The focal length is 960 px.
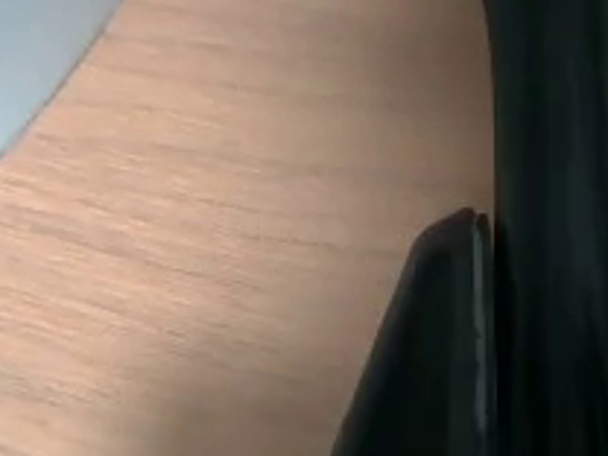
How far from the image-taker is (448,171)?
0.490 ft

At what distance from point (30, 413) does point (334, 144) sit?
60mm

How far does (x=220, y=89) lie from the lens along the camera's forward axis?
0.163 metres

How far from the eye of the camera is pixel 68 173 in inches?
6.27

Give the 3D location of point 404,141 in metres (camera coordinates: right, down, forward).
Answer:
(0.016, -0.014, 0.153)

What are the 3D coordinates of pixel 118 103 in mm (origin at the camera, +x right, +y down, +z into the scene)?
(-29, -20, 164)

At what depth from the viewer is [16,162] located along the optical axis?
0.161m

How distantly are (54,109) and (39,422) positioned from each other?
0.171 ft

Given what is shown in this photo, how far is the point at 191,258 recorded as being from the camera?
0.490 feet

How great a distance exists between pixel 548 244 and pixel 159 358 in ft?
0.195

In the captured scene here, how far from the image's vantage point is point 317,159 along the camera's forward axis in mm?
154

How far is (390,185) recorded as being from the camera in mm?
150

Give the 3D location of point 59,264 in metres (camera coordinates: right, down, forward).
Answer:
(-0.036, 0.006, 0.152)

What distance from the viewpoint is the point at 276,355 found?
0.139 meters

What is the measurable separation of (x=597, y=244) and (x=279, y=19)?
0.249ft

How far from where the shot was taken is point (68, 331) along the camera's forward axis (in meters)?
0.147
